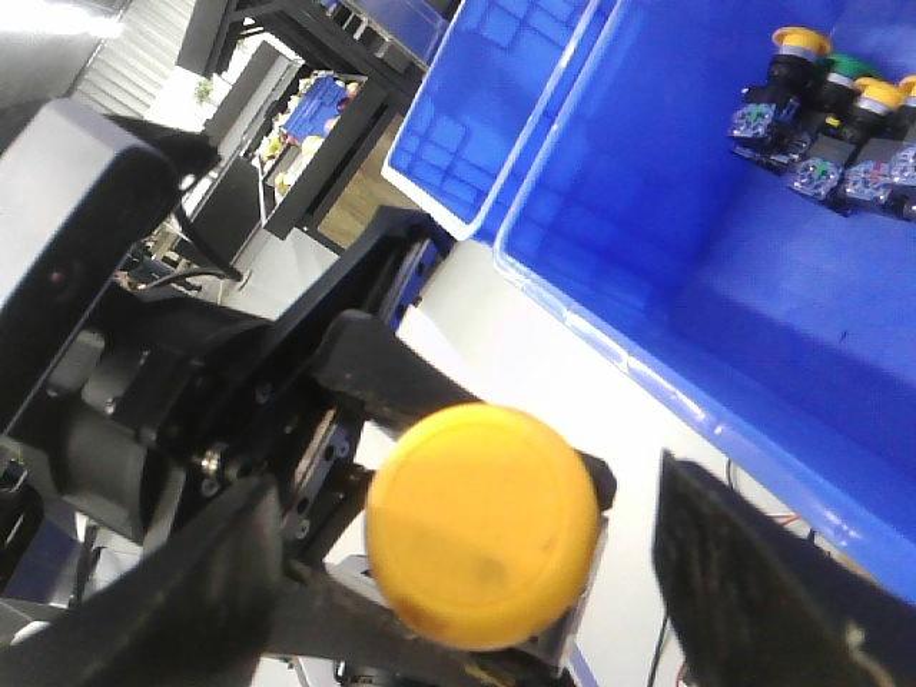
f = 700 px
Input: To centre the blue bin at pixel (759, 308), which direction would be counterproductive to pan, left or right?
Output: left
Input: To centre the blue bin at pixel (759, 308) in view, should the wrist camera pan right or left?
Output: right
